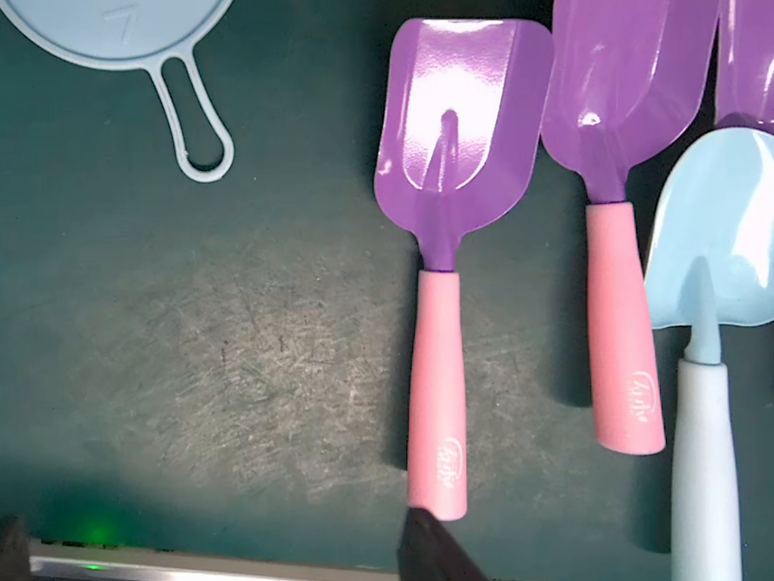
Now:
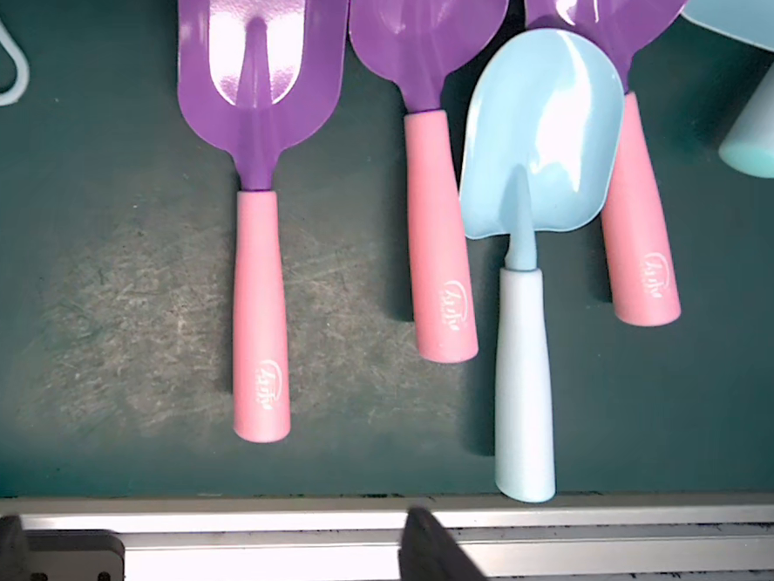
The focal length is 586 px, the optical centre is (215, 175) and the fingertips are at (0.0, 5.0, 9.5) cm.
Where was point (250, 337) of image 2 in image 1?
[431, 414]
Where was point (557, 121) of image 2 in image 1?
[748, 218]
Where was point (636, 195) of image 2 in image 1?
out of view
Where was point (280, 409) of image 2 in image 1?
[460, 488]
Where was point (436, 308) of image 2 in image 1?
[621, 398]
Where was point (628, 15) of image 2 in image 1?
out of view
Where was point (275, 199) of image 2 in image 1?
[457, 280]
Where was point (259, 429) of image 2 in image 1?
[438, 507]
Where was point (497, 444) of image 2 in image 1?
[674, 542]
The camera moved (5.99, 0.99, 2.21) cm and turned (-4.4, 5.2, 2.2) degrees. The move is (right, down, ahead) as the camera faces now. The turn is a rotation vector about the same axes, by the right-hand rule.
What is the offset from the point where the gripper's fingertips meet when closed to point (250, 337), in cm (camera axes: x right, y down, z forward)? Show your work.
In image 1: (431, 414)
Lens distortion: small
With the camera's turn undone = (431, 414) rotated by (4.4, -5.2, -2.2) degrees = (375, 350)
Disparity in x = 375 - 250 = 125 px
Pixels from centre = 375 - 215 = 160 px
Depth = (focal length * move right - pixels from centre * move ahead) / disparity = (586 * 5.99 - 160 * 2.21) / 125 = (3510.14 - 353.6) / 125 = 3156.54 / 125 = 25.3 cm
Right of the camera ≈ 1.5 cm
Down from the camera ≈ 6.5 cm
From the fingertips = (right, down, depth) - fingertips = (1.5, 6.5, 25.3) - (0.0, 5.0, 9.5) = (1.5, 1.5, 15.8) cm
Between the fingers? no
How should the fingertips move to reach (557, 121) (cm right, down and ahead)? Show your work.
In image 1: (748, 218)
Lens distortion: small
With the camera's turn undone = (748, 218) rotated by (4.4, -5.2, -2.2) degrees = (658, 153)
Disparity in x = 658 - 557 = 101 px
Pixels from centre = 658 - 215 = 443 px
Depth = (focal length * move right - pixels from centre * move ahead) / disparity = (586 * 5.99 - 443 * 2.21) / 101 = (3510.14 - 979.03) / 101 = 2531.11 / 101 = 25.1 cm
Right of the camera = (x - centre x) * depth / focal length = (557 - 215) * 25.1 / 586 = 14.6 cm
Down from the camera = (y - centre y) * depth / focal length = (121 - 175) * 25.1 / 586 = -2.3 cm
From the fingertips = (right, down, depth) - fingertips = (14.6, -2.3, 25.1) - (0.0, 5.0, 9.5) = (14.6, -7.3, 15.6) cm
Between the fingers? no
